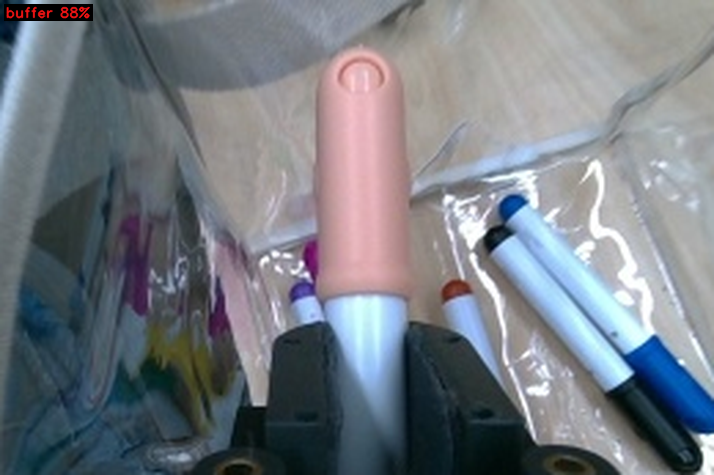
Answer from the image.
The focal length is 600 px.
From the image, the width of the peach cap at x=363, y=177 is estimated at 0.02 m.
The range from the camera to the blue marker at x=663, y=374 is 0.25 m.
